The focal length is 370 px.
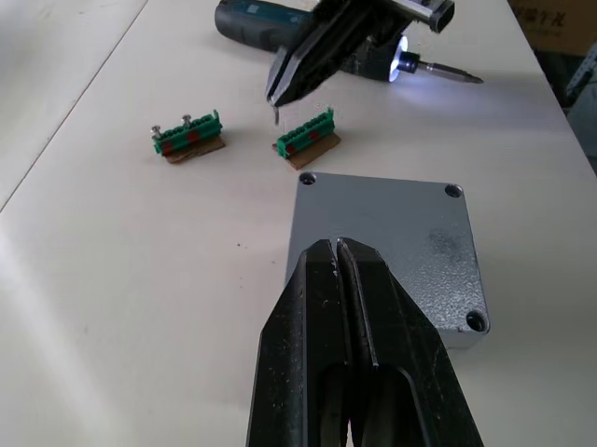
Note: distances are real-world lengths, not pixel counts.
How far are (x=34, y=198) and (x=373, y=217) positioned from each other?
0.734ft

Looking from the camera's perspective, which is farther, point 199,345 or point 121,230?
point 121,230

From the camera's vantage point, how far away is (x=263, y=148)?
0.268 metres

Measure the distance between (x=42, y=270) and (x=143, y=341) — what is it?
80 mm

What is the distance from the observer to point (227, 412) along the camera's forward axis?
0.553 ft

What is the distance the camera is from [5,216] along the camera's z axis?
233 mm

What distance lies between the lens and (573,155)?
27.2 centimetres

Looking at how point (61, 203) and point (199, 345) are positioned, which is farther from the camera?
point (61, 203)

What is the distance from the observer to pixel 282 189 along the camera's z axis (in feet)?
0.809

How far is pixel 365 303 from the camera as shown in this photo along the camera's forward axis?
66mm

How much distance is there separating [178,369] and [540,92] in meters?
0.351

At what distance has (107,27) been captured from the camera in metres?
0.361

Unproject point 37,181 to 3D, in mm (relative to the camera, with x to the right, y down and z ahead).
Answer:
(-180, -28, 250)

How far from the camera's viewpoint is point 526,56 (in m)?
0.343

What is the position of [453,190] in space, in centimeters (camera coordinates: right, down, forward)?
(7.6, -1.6, 18.0)

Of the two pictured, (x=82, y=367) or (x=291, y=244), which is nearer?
(x=291, y=244)

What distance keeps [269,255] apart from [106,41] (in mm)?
287

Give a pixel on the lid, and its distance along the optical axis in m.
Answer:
(393, 247), 0.153 m
